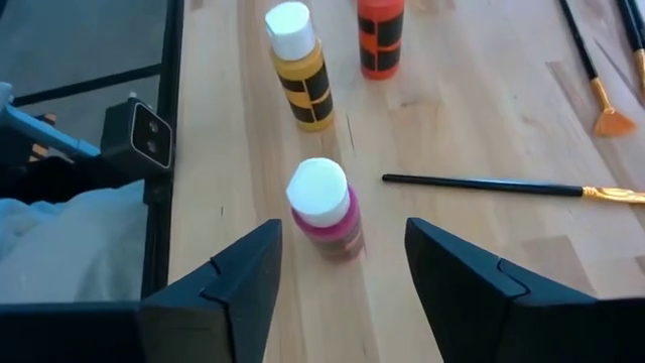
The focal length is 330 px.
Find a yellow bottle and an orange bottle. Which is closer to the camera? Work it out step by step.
Yellow bottle: at (300, 67), depth ~ 20.3 cm
Orange bottle: at (380, 37), depth ~ 23.7 cm
Comparison: 20.3 < 23.7
Closer to the camera: yellow bottle
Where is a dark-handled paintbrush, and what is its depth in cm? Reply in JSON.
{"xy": [504, 189], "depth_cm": 22.3}
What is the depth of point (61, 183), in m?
0.588
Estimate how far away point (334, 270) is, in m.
0.219
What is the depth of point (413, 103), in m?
0.264
